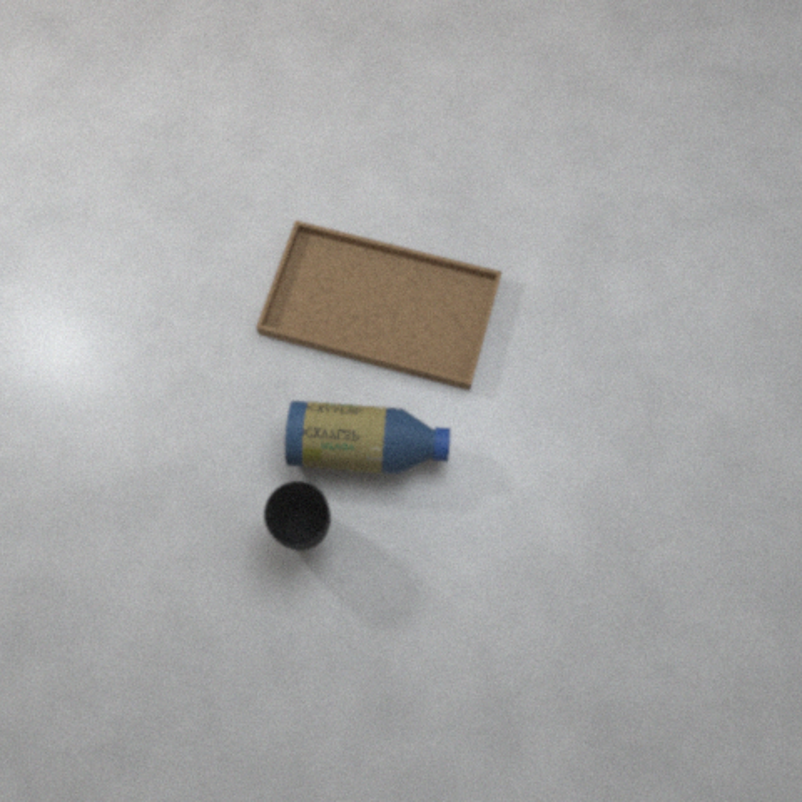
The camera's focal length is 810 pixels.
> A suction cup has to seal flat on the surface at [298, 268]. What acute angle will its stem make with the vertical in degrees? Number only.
1
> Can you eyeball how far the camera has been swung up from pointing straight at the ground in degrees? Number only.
19
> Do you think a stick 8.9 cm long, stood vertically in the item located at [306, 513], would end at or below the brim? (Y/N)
N.
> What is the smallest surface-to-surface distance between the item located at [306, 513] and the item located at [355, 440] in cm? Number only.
2.3
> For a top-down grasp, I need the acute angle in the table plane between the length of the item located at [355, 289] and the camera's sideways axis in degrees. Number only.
16
